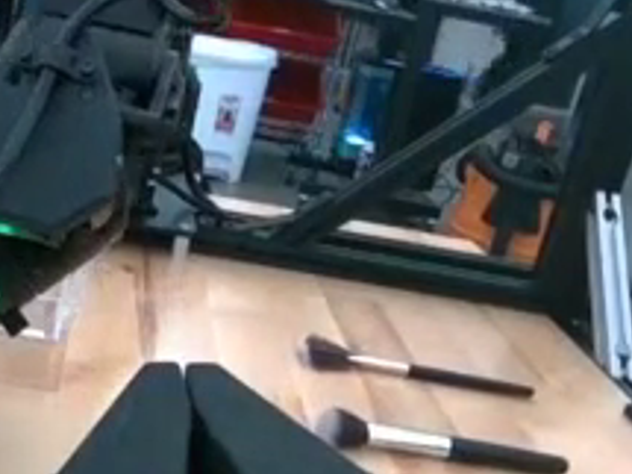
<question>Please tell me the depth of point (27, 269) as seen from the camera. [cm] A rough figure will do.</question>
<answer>~36 cm</answer>
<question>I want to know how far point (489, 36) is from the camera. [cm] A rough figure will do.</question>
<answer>~393 cm</answer>
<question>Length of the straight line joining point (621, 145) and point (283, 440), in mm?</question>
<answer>~753 mm</answer>
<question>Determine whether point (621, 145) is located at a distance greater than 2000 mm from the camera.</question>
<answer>nope</answer>
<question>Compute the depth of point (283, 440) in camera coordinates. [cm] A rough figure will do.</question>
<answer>~8 cm</answer>
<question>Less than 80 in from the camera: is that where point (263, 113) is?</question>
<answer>nope</answer>
